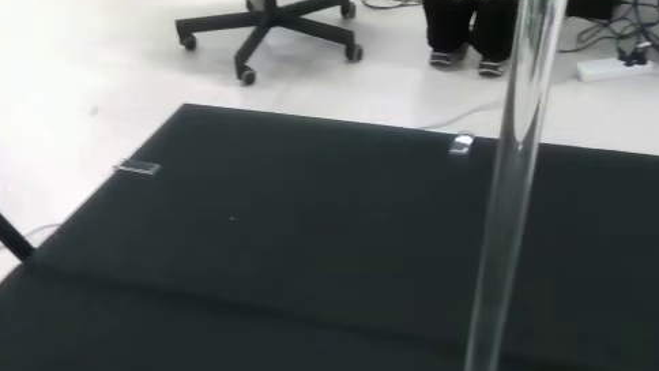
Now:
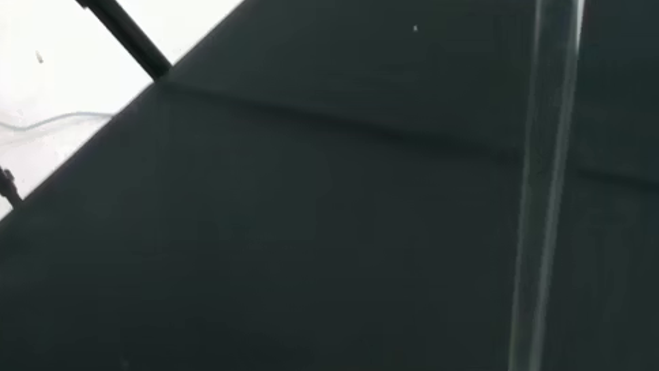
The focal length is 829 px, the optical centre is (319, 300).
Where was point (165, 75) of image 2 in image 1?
[30, 257]
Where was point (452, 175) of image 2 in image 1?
[265, 333]
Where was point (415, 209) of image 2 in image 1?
[239, 359]
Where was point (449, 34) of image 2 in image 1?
[258, 224]
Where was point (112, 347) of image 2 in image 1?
out of view
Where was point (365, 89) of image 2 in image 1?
[196, 267]
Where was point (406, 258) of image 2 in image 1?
out of view
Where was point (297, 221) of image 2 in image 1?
out of view
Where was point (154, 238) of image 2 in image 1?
out of view
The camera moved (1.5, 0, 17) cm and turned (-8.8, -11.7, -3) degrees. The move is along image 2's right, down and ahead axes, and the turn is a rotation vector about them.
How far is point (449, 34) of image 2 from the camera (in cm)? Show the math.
In image 1: (258, 224)
Lens distortion: small
With the camera's turn undone = (258, 224) rotated by (8.8, 11.7, 3) degrees = (437, 93)
Shift in y = 93 − 34 = 59 px
Pixels from centre = 93 − 300 = -207 px
Depth = (focal length × move down − pixels from centre × move ahead) ÷ shift = (829 × 0 − (-207) × 17) ÷ 59 = (0 − (-3519)) ÷ 59 = 3519 ÷ 59 = 59.6 cm
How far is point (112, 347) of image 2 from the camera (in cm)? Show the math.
In image 1: out of view, so can't triangulate
Estimated depth ≈ 45.2 cm
